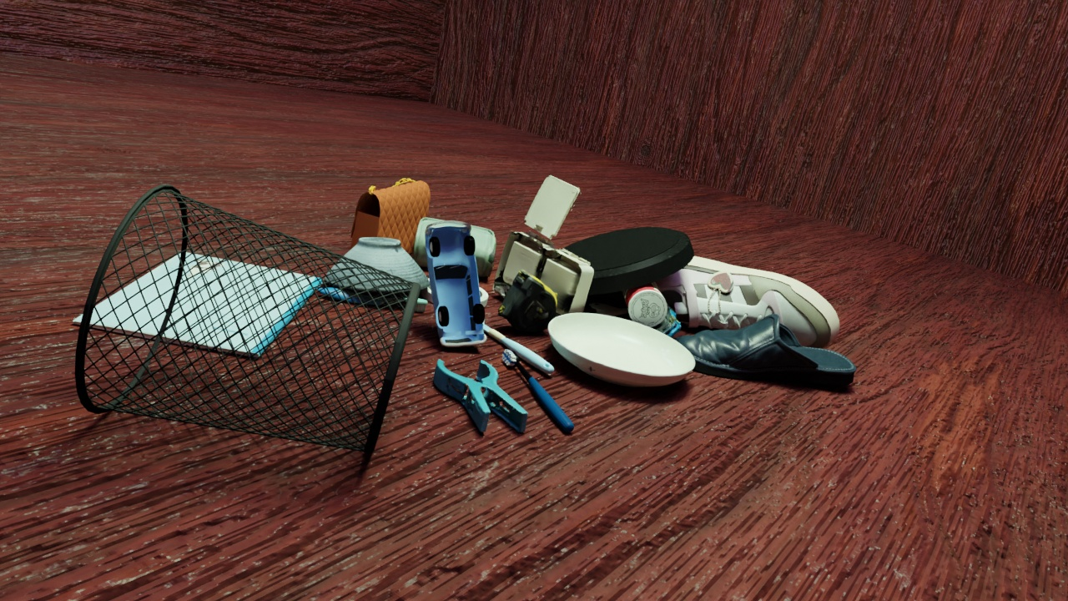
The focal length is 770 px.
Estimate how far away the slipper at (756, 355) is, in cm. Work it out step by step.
Opposite edges: (679, 341), (848, 359)
Physical span across the line of sight ≈ 23.0 cm
Span in pixels = sqrt((848 - 679)^2 + (359 - 341)^2) = 170 px
Depth = focal length * physical span / span in pixels = 770 * 23.0 / 170 = 104.2 cm
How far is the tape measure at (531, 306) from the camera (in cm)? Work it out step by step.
Opposite edges: (508, 286), (550, 320)
Physical span across the line of sight ≈ 6.9 cm
Span in pixels = sqrt((550 - 508)^2 + (320 - 286)^2) = 54 px
Depth = focal length * physical span / span in pixels = 770 * 6.9 / 54 = 98.4 cm
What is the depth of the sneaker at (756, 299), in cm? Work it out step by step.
Opposite edges: (658, 284), (840, 322)
Physical span across the line of sight ≈ 27.8 cm
Span in pixels = sqrt((840 - 658)^2 + (322 - 284)^2) = 186 px
Depth = focal length * physical span / span in pixels = 770 * 27.8 / 186 = 115.1 cm
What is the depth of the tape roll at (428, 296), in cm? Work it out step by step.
Opposite edges: (421, 293), (489, 295)
Physical span across the line of sight ≈ 9.3 cm
Span in pixels = sqrt((489 - 421)^2 + (295 - 293)^2) = 68 px
Depth = focal length * physical span / span in pixels = 770 * 9.3 / 68 = 105.3 cm
